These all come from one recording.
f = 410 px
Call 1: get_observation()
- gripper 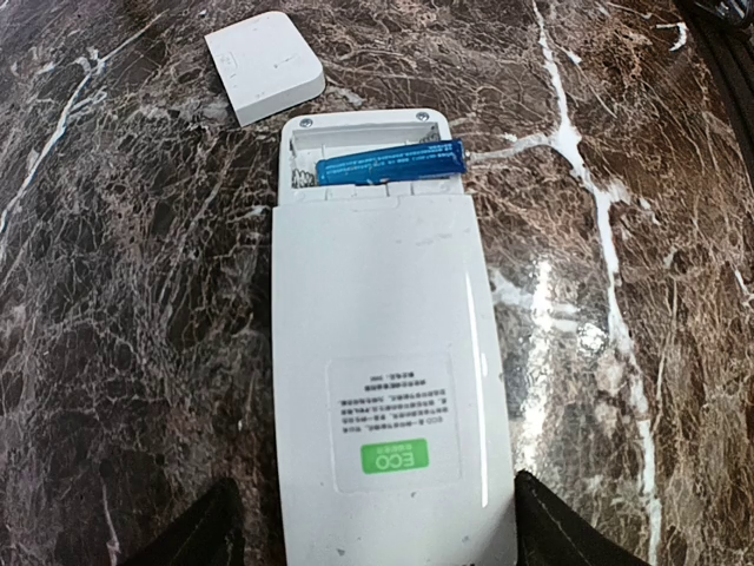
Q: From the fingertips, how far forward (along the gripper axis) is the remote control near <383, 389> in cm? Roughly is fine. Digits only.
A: 1
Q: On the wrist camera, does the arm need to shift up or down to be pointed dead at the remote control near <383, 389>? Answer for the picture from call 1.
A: up
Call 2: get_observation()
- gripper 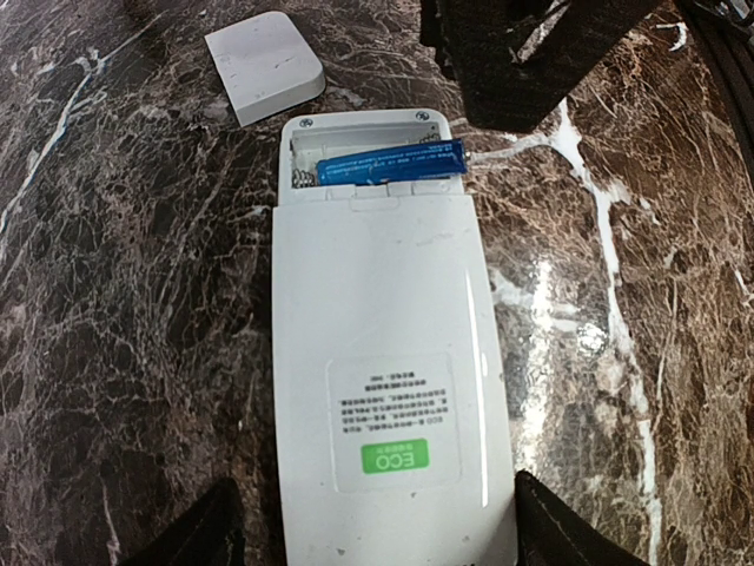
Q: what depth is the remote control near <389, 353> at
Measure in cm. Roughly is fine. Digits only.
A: 9
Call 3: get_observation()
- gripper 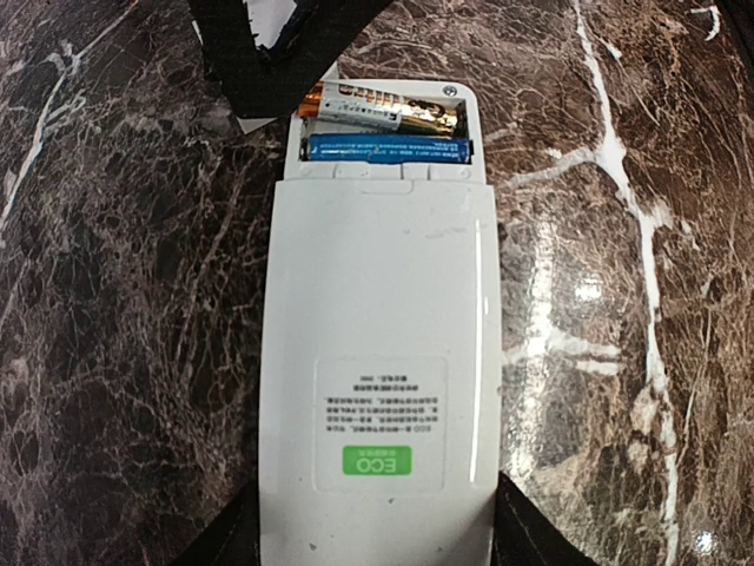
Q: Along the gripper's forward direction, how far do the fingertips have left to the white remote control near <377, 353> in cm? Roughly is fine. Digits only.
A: 1
